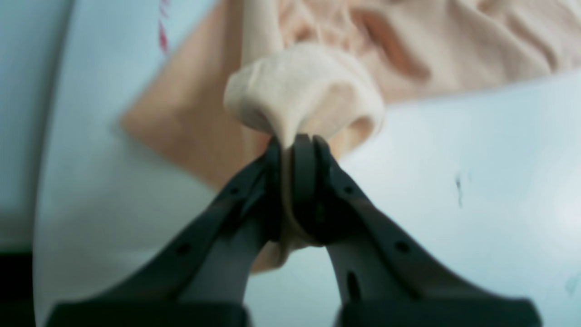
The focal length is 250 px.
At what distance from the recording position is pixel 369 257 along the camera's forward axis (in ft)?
0.218

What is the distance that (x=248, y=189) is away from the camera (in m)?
0.086

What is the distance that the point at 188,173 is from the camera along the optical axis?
238 mm

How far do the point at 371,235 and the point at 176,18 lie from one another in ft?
1.113

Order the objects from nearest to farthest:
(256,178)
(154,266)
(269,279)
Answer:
(154,266) < (256,178) < (269,279)

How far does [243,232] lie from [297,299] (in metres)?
0.150

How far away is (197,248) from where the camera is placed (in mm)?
62

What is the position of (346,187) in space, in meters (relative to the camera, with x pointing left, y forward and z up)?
(-0.018, 0.088, -0.008)

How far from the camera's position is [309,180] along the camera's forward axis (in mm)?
94

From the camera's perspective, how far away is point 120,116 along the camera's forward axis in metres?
0.278

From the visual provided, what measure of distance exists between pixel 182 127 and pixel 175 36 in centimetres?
12.8

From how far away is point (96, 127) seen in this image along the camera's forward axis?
0.934 ft

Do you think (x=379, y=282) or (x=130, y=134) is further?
(x=130, y=134)

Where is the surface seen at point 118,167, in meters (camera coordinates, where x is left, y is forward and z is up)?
(0.192, 0.265, -0.002)

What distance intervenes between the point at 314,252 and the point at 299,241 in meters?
0.115

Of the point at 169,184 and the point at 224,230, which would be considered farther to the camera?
the point at 169,184

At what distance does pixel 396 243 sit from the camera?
0.064 meters

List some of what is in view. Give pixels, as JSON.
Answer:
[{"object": "T-shirt", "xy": [299, 91]}]
